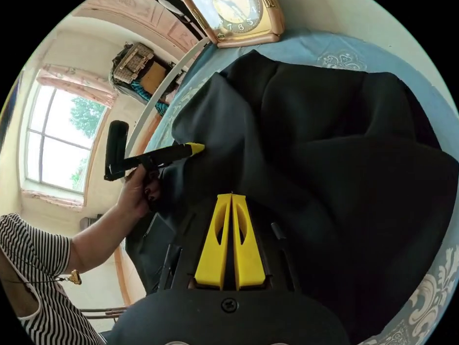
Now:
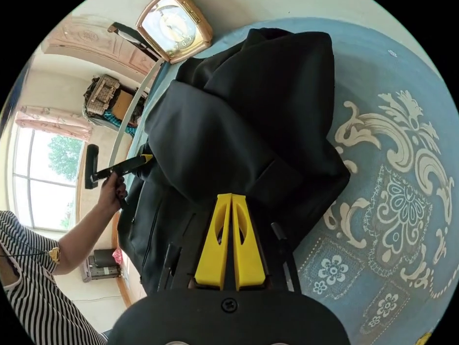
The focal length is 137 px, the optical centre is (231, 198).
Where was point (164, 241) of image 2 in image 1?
hidden
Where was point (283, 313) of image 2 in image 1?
on the gripper
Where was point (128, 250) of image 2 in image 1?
[135, 262]
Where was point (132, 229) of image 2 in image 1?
[143, 242]
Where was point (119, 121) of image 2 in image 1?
[147, 94]
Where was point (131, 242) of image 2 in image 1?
[139, 256]
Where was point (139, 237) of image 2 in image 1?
[151, 262]
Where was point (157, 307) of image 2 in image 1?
on the gripper
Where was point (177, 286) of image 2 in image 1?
on the gripper
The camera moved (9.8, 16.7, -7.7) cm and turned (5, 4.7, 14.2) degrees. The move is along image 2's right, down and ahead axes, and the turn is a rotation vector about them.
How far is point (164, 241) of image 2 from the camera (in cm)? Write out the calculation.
Match in image 1: hidden, so can't triangulate
Depth by eye ≈ 33.2 cm
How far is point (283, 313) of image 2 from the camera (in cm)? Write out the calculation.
Match in image 1: it moves with the camera, so can't triangulate
Depth by eye ≈ 4.0 cm
